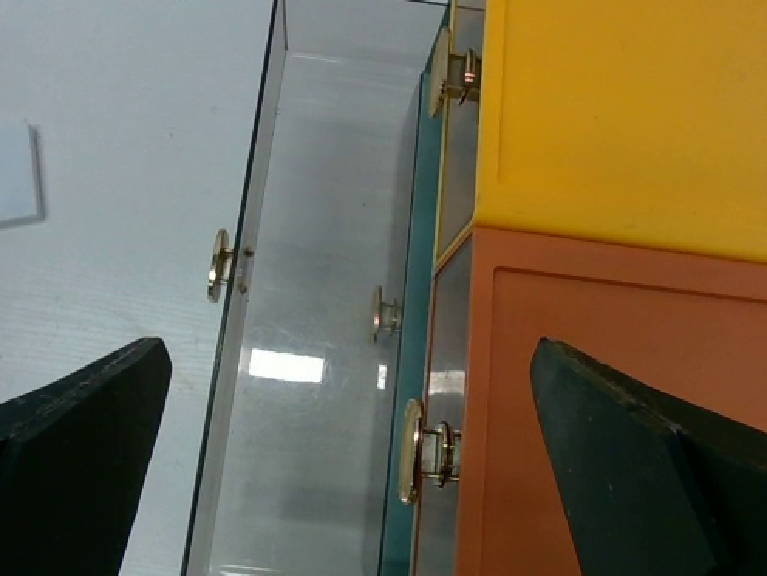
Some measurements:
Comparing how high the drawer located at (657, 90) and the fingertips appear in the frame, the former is higher.
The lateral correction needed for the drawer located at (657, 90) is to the right.
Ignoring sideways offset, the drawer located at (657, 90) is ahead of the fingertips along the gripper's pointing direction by 5.2 inches.
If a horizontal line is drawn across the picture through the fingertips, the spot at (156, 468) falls below it.
